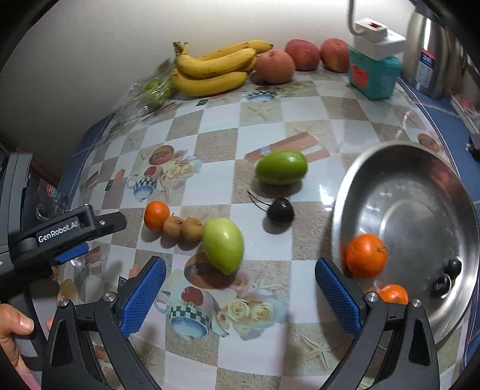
<question>Give your best guess for how wide the pale green oval fruit @ (222, 240) is. I need it in centimeters.</question>
<answer>around 3.7 centimetres</answer>
